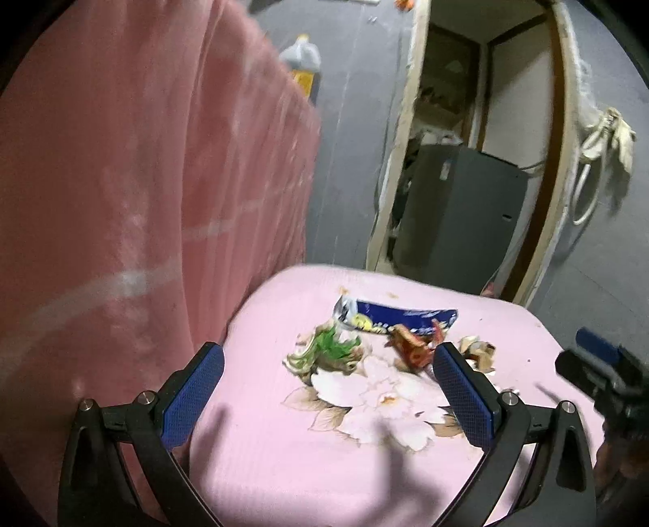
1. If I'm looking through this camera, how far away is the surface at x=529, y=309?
Approximately 817 mm.
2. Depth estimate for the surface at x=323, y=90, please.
Its depth is about 543 mm.
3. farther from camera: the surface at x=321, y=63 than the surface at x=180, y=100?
yes
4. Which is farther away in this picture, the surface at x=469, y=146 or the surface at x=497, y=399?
Probably the surface at x=469, y=146.
